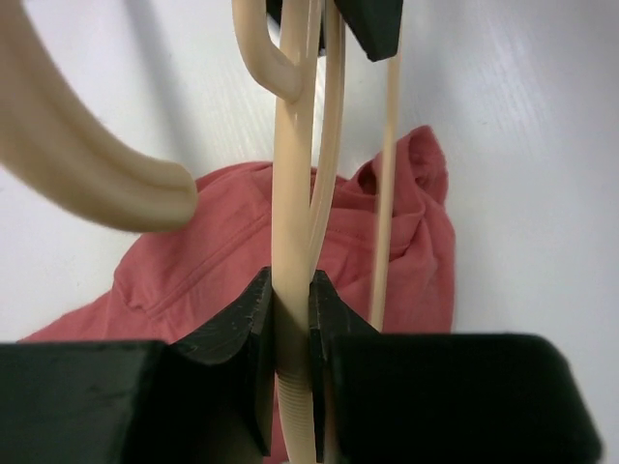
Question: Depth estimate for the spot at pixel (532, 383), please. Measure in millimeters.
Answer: The camera is 31 mm from the spot at pixel (532, 383).

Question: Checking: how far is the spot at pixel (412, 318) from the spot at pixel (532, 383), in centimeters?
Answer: Close to 21.5 cm.

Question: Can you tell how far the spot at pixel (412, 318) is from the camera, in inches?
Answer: Close to 9.4 in.

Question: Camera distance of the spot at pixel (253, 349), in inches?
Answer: 3.2 in or so.

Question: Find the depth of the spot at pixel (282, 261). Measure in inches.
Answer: It's about 4.4 in away.

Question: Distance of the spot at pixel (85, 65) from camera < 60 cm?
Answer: Yes.

